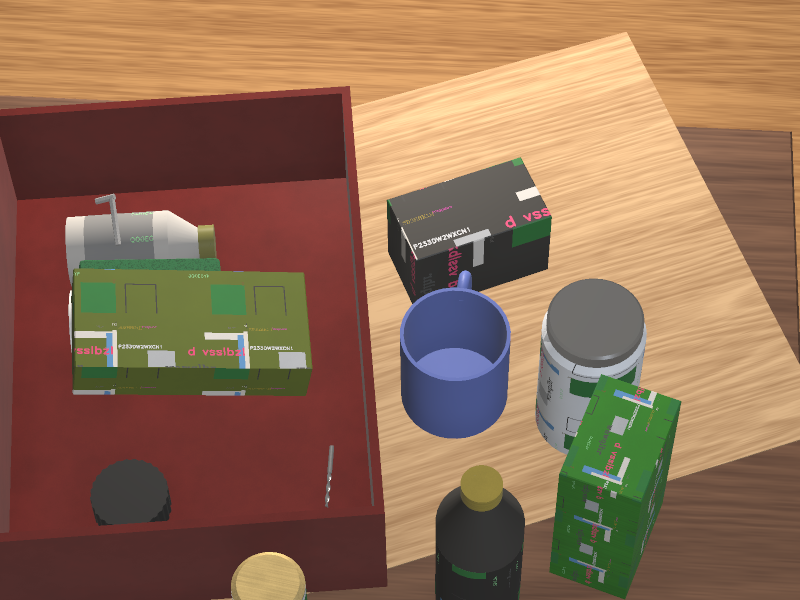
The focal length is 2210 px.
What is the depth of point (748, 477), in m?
1.757
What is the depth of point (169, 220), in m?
1.826
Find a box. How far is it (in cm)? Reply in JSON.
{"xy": [613, 485], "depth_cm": 157.2}
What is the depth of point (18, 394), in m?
1.802
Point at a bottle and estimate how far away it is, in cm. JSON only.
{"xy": [479, 540], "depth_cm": 156.7}
